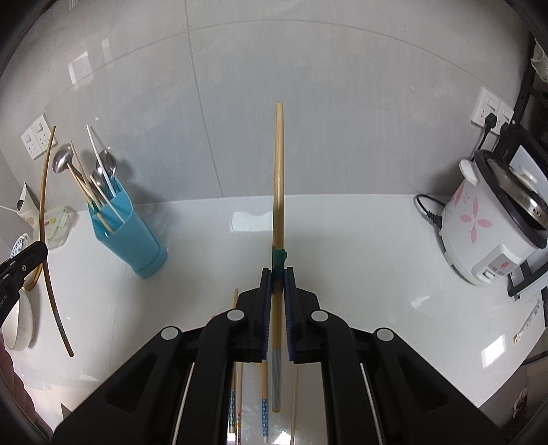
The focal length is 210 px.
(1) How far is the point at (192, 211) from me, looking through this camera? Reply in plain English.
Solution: It's roughly 42.6 cm from the lens.
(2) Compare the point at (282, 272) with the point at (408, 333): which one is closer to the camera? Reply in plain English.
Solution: The point at (282, 272) is in front.
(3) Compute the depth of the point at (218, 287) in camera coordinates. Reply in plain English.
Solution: I'd say 32.9 cm.
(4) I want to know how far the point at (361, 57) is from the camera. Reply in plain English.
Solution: It's 21.5 cm away.
